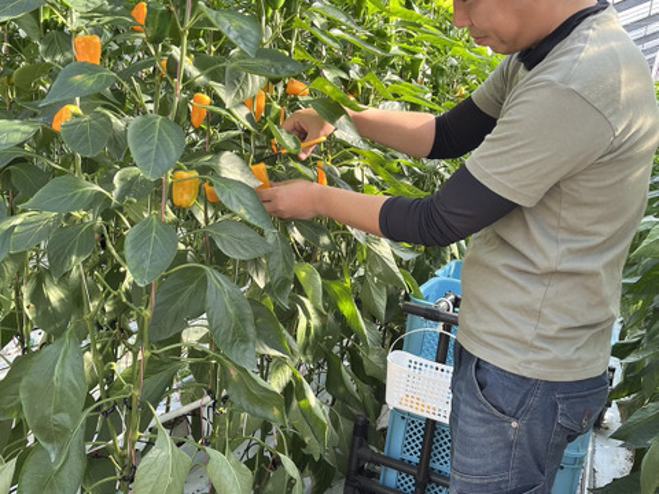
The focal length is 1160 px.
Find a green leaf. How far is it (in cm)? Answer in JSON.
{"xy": [55, 394], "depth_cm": 188.2}
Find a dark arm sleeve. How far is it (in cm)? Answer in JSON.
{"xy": [444, 213], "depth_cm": 205.0}
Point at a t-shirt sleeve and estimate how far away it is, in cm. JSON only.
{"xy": [540, 143], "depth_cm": 194.2}
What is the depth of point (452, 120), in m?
2.486
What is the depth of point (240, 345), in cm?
189.2
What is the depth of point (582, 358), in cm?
214.1
